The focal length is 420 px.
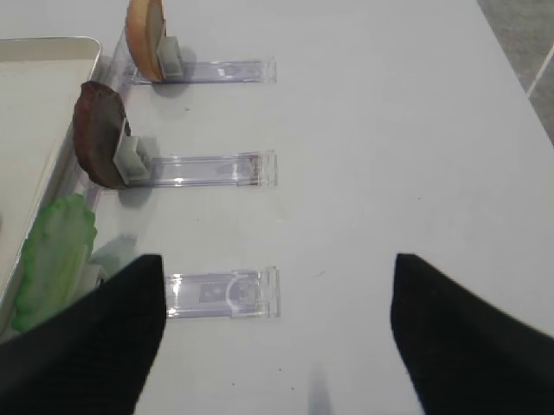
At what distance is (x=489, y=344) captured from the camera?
7.3 cm

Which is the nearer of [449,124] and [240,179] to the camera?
[240,179]

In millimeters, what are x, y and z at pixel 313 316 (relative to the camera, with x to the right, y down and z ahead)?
(26, 92, 319)

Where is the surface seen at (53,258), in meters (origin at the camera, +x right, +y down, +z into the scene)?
(-0.139, 0.039, 0.262)

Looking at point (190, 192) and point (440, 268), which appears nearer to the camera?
point (440, 268)

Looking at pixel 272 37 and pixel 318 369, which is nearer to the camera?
pixel 318 369

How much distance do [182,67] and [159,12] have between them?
6.5 centimetres

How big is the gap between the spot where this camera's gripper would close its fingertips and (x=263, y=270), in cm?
22.4

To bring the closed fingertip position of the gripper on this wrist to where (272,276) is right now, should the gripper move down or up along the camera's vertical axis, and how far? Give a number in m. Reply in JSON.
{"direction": "down", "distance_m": 0.041}

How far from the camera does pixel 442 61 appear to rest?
0.498m

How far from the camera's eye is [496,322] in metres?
0.081

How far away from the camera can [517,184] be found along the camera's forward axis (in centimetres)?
39.1

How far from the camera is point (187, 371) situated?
0.297 meters

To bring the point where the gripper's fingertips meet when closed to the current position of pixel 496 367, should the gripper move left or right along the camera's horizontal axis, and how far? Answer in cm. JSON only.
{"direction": "right", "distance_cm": 3.5}

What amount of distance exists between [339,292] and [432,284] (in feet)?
0.789

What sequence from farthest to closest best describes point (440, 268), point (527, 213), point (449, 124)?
point (449, 124)
point (527, 213)
point (440, 268)

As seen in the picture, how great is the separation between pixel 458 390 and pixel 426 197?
318mm

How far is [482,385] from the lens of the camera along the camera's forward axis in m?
0.073

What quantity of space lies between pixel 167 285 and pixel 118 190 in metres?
0.113

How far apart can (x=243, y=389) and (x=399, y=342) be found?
20.5cm

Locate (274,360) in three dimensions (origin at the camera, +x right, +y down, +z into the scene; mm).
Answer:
(-3, 118, 301)

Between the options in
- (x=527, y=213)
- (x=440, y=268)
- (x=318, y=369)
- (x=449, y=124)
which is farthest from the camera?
(x=449, y=124)

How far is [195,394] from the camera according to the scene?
28.8cm

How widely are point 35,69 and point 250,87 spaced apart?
0.850ft

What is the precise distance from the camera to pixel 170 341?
0.310 meters

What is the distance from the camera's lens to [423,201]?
1.252 ft

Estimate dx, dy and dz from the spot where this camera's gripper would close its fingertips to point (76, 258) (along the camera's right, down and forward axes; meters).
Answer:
(-0.138, 0.019, 0.169)
